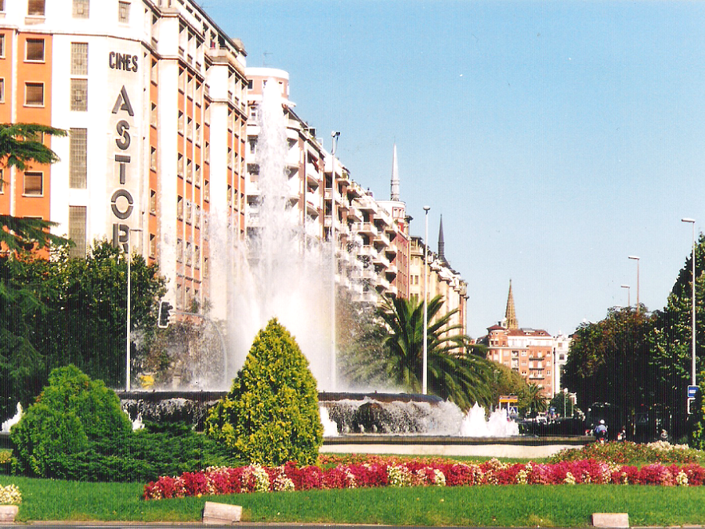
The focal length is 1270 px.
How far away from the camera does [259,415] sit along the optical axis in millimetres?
23275

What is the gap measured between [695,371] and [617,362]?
2065cm

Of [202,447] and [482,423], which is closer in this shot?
[202,447]

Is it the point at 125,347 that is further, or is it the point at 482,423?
the point at 125,347

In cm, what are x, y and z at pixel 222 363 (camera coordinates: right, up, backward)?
(-556, -425, -5405)

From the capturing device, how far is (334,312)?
57.9m

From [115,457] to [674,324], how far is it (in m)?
35.4

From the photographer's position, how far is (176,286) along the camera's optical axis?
258 feet

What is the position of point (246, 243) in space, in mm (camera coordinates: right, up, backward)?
(-6139, 1223, -73108)

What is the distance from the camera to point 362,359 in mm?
61763

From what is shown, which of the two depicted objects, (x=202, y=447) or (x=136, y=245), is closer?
(x=202, y=447)

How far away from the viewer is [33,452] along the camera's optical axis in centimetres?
2420

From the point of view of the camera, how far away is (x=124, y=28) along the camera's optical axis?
74.1 m

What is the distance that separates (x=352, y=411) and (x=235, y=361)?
12.6 m

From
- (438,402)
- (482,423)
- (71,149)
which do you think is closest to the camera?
(438,402)

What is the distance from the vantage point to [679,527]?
63.1 feet

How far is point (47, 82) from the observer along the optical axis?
72259mm

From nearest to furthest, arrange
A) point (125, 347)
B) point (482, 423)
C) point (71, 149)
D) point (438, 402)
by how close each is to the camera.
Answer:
point (438, 402) → point (482, 423) → point (125, 347) → point (71, 149)

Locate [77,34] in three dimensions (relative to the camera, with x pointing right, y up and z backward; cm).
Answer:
(-1582, 1318, -7247)

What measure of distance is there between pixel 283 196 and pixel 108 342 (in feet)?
34.4

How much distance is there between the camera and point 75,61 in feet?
238

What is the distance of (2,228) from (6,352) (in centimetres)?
367

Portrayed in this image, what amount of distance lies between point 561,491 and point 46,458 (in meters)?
9.68
